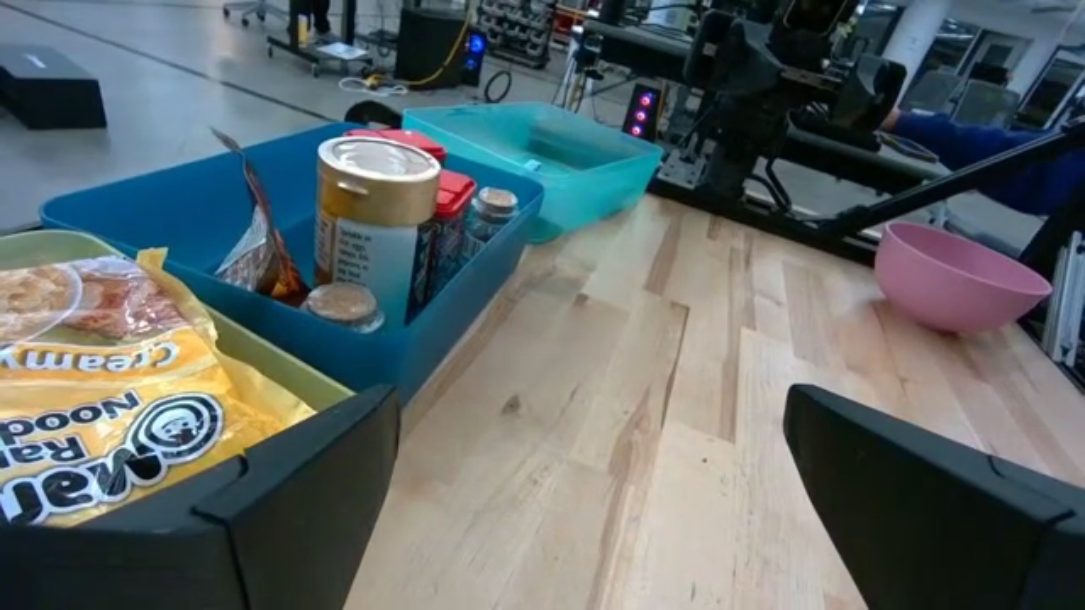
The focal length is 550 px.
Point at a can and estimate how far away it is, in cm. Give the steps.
Position in the image: (378, 177)
Edges: (317, 225), (430, 238)
Apparent span = √((430 - 317)² + (238 - 225)²) = 114 px
True span ≈ 5.5 cm
Distance from the camera = focal length · true span / apparent span = 550 · 5.5 / 114 = 26.5 cm
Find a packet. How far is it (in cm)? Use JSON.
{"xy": [133, 405], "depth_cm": 15.5}
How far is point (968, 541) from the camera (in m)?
0.066
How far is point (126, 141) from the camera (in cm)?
264.0
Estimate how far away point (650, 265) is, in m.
0.520
